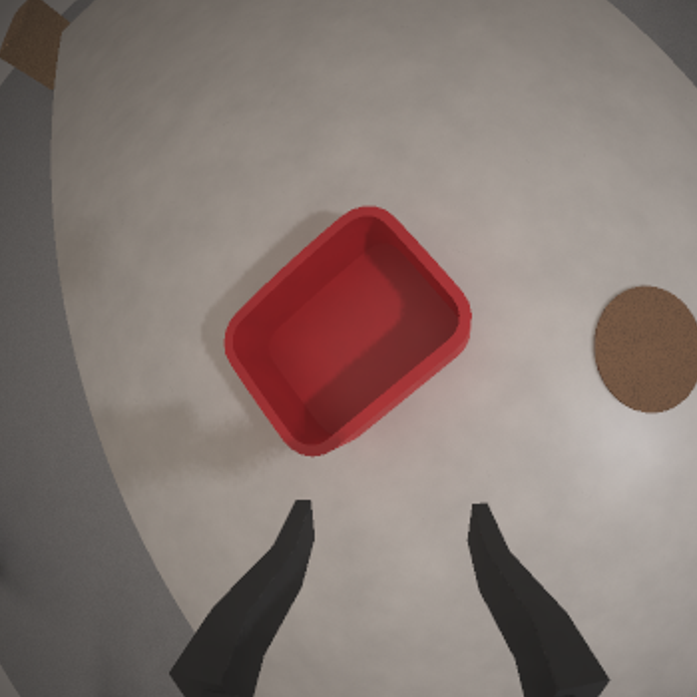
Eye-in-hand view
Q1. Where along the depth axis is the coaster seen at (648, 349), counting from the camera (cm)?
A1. 25.2cm from the camera.

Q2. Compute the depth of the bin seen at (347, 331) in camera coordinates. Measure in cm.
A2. Close to 32.3cm.

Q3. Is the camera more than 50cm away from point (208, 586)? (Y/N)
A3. N

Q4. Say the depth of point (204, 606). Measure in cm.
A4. Somewhere near 35.0cm.

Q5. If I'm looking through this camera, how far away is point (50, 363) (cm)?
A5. Roughly 150.4cm from the viewpoint.

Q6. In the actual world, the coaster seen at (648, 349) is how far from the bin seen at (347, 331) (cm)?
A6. approx 24.3cm

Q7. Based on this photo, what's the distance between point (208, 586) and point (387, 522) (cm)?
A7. About 21.3cm.

